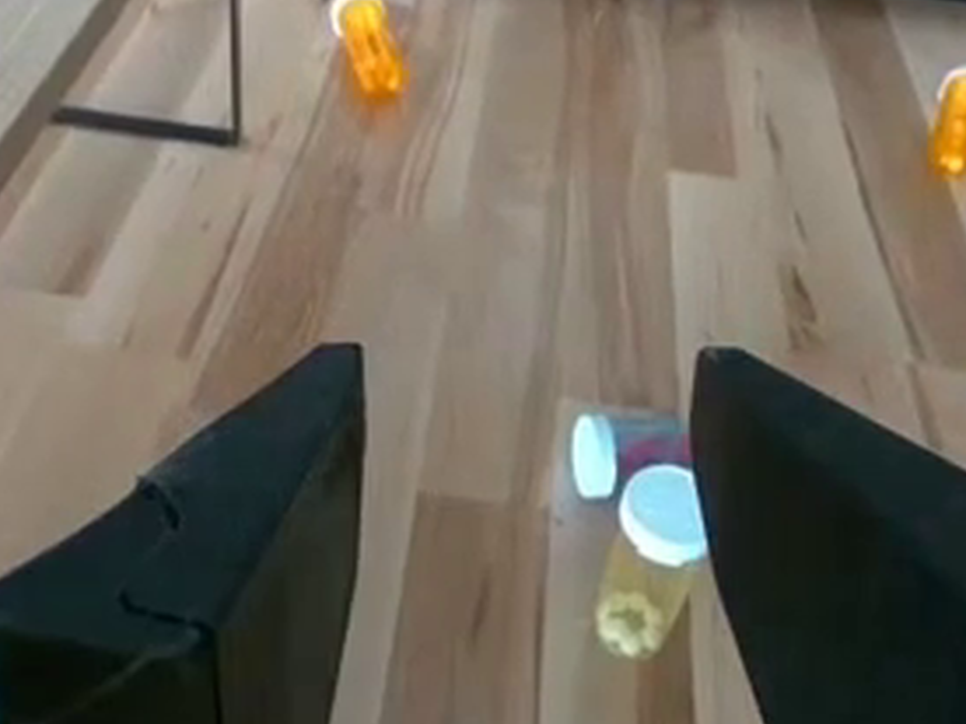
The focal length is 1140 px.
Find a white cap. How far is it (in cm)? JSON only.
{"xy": [659, 512], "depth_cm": 30.2}
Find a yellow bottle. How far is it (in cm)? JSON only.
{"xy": [355, 8], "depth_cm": 55.7}
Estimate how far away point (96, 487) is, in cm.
36.5
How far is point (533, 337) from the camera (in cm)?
43.2
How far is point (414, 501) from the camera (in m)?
0.372
